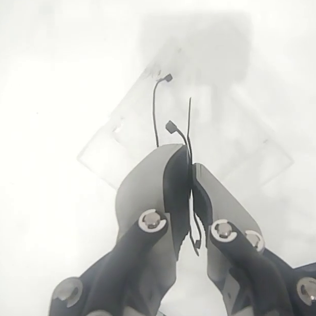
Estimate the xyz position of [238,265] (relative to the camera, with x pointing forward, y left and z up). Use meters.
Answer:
(0.075, -0.026, -0.035)

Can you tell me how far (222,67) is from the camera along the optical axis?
15.5cm

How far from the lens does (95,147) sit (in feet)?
0.663

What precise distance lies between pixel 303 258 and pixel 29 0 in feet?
0.951

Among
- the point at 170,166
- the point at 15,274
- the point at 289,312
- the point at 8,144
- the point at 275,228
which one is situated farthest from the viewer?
the point at 15,274

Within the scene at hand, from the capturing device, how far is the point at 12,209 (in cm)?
25.3

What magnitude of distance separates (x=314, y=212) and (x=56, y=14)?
0.236 metres

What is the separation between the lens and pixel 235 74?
155 millimetres

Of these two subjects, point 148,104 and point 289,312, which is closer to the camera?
point 289,312

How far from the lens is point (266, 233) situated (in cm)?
19.9

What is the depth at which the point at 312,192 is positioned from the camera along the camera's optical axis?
0.573ft

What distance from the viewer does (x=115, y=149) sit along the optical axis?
0.199 metres

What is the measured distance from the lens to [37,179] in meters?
0.229

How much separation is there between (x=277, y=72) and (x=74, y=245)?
24.2cm

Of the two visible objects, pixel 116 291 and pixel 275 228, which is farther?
pixel 275 228

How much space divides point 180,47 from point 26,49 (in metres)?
0.107

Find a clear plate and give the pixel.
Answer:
[256, 149]

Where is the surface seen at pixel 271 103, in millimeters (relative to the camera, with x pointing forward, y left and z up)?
(156, -75, 37)

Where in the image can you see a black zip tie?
(189, 125)
